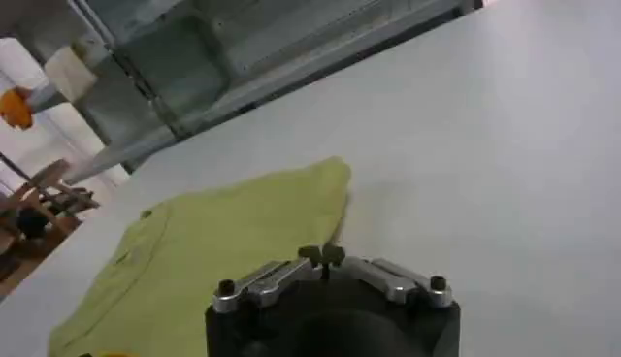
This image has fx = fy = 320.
nearest to cam (the spot at <117, 94>|the folded shirt at <213, 262>) ... The folded shirt at <213, 262>.
larger camera distance the spot at <290, 26> or the spot at <159, 97> ... The spot at <290, 26>.
camera-to-spot at <50, 281> distance ... 451 millimeters.
deeper of the spot at <301, 178> and the spot at <388, 258> ... The spot at <301, 178>.
distance from camera to the spot at <159, 165> ... 657 millimeters.
